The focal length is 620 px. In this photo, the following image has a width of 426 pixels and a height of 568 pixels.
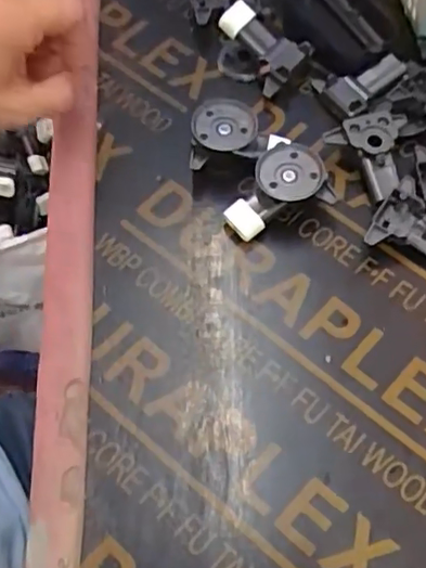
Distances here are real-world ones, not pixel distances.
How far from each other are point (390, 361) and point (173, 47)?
0.970ft

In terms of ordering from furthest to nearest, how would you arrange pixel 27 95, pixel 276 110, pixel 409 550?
pixel 276 110 → pixel 27 95 → pixel 409 550

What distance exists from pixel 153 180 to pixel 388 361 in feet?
0.652

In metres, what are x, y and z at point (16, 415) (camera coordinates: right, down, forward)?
(-0.176, 0.119, 0.550)

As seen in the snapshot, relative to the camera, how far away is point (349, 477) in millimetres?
334

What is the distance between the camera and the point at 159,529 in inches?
12.67

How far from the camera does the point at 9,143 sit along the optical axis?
0.661m

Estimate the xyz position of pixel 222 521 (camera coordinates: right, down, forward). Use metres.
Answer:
(0.005, 0.129, 0.323)

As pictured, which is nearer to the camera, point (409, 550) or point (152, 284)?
point (409, 550)

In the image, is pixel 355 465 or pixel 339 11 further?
pixel 339 11

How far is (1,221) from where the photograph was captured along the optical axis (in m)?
0.627

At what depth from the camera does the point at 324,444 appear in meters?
0.343

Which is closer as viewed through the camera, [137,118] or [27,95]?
[27,95]

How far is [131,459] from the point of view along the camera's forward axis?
34.2 centimetres

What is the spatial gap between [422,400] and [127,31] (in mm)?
361

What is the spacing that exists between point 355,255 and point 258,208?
0.069 metres

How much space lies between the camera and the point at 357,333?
378 mm

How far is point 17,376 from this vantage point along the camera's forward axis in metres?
0.654

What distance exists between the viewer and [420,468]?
1.095ft

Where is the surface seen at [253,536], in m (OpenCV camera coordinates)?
(0.022, 0.136, 0.319)

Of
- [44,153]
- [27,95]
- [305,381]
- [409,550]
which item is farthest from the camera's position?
[44,153]

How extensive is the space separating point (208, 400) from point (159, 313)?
0.064 meters

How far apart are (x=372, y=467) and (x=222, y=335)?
0.388ft
